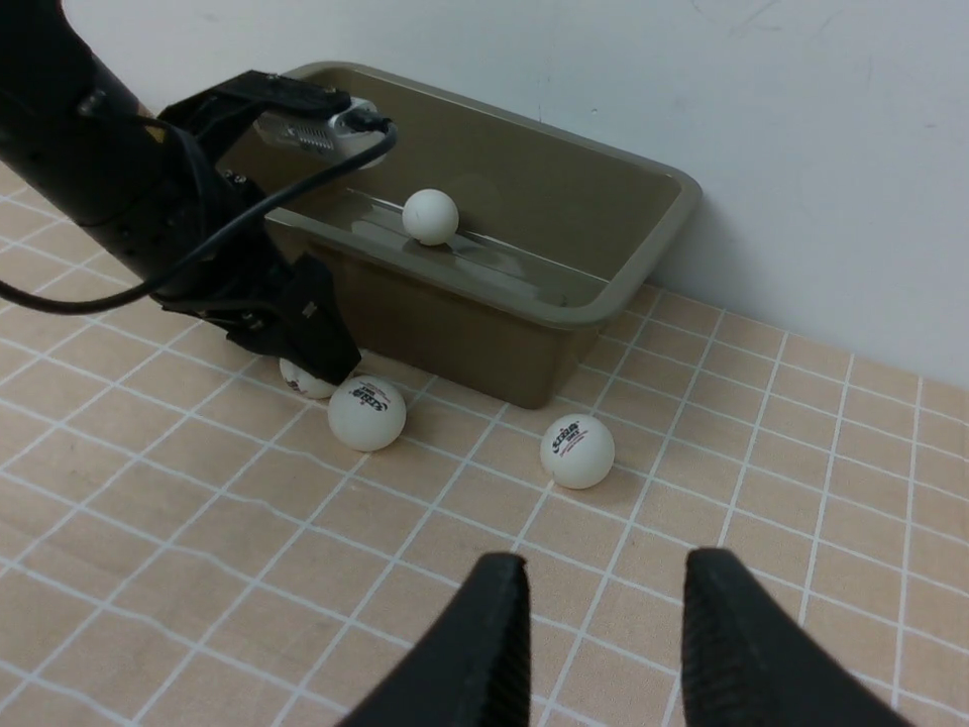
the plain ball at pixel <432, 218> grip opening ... 40 mm
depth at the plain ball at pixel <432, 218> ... 647 mm
